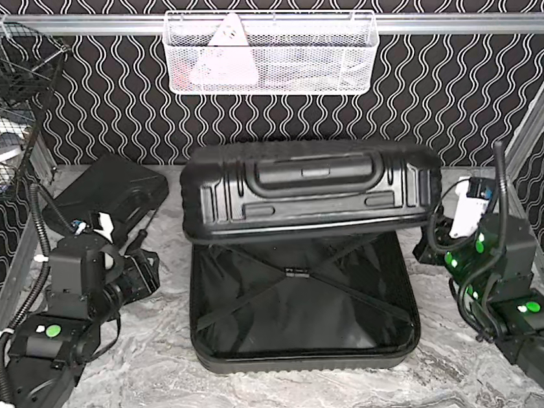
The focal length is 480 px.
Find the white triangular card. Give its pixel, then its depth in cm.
(225, 59), 90.4 cm
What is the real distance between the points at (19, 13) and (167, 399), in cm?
79.6
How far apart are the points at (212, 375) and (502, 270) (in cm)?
53.2
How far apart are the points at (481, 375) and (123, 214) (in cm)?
80.5
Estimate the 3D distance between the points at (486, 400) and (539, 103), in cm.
66.9
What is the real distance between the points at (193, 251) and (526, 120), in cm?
84.0
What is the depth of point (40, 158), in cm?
121.6
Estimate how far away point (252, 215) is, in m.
0.692
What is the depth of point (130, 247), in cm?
105.9
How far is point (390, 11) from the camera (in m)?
0.960
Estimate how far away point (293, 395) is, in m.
0.874
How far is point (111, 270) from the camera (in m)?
0.659
